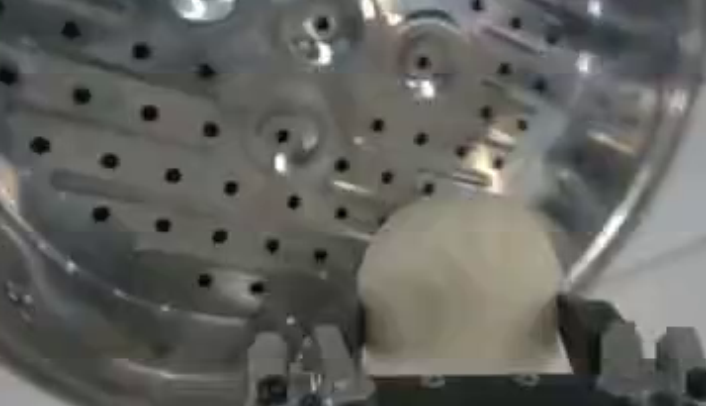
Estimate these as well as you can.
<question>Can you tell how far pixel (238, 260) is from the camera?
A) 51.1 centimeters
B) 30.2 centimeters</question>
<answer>B</answer>
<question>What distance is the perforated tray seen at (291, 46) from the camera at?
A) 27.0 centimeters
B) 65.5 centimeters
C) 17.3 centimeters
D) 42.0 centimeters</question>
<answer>A</answer>
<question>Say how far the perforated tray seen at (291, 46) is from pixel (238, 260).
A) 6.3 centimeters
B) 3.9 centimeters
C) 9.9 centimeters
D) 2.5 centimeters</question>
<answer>C</answer>
